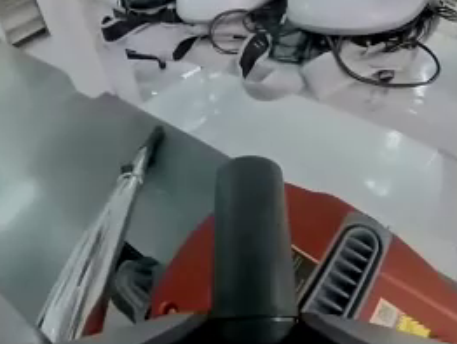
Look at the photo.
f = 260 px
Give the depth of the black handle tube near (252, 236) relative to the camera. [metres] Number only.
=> 0.105
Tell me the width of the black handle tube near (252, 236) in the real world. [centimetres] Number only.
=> 3.2
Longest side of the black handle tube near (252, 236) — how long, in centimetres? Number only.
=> 6.7
